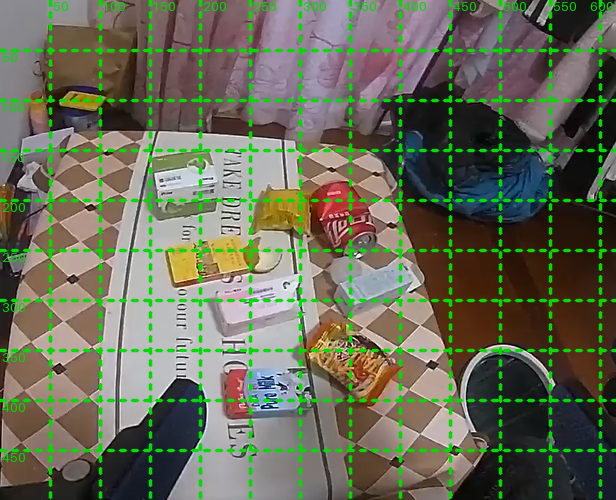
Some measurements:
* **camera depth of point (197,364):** 0.449 m
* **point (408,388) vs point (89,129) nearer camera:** Point (408,388)
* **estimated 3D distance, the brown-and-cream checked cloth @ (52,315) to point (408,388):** 0.451 m
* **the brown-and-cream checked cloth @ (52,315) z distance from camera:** 0.434 m
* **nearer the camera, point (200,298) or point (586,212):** Point (200,298)
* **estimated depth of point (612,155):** 1.095 m
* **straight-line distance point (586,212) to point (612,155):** 0.731 m
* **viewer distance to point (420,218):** 1.352 m
